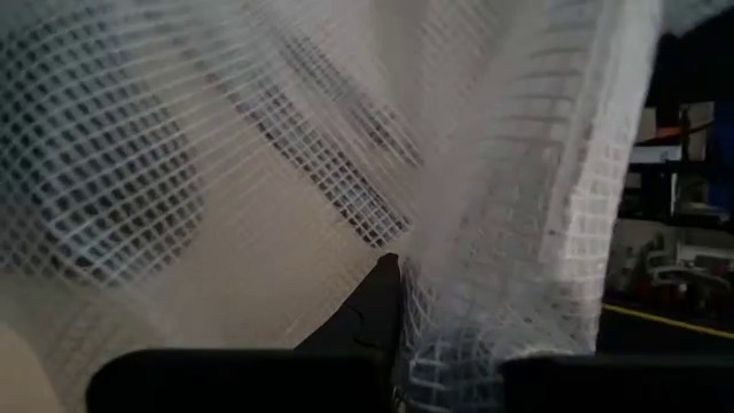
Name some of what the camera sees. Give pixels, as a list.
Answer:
- mesh bag (419, 291)

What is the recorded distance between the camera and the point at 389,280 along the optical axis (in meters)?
0.086

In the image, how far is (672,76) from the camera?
2.628 meters

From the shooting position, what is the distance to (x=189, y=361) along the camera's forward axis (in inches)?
1.35

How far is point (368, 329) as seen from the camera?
6.4 centimetres

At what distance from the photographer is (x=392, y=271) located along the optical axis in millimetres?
93

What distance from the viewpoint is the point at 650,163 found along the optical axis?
8.936ft

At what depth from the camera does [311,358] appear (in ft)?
0.114

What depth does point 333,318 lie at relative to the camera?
6.8cm
